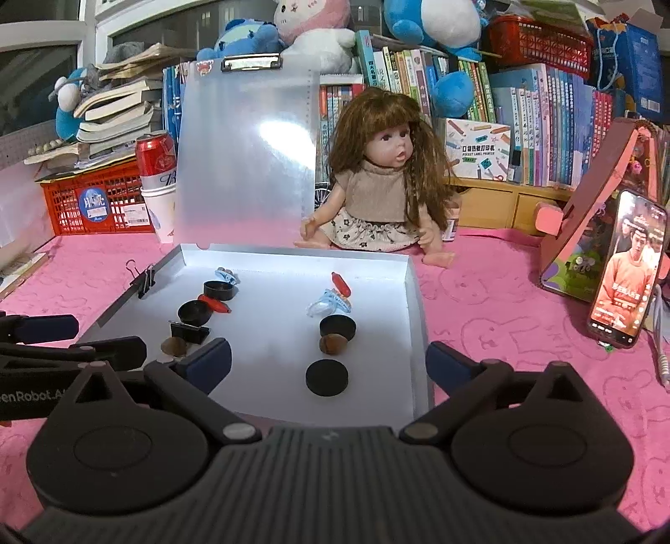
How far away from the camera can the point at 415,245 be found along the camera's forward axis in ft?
1.487

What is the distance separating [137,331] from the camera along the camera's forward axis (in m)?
0.277

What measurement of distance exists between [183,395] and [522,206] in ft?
1.828

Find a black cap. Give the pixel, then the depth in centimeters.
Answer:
(337,327), 28.7 centimeters

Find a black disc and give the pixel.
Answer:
(327, 377)

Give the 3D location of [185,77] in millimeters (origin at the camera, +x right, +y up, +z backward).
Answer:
(-246, 320, -415)

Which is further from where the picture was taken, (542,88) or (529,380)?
(542,88)

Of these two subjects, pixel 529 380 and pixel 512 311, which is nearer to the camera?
pixel 529 380

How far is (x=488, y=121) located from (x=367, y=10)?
1.045 feet

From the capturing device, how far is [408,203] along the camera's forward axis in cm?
41.6

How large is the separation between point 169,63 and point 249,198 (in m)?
0.309

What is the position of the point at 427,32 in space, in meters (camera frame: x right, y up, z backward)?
(0.166, 0.402, -0.406)

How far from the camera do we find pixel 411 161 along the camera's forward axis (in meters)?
0.402

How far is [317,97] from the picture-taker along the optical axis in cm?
43.2

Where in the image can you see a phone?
(628, 268)

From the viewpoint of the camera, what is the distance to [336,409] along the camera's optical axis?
0.704ft

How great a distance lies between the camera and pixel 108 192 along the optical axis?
50.0 centimetres

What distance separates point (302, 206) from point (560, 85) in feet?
1.734

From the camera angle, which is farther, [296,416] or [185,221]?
[185,221]

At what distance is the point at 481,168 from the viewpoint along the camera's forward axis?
1.513 feet
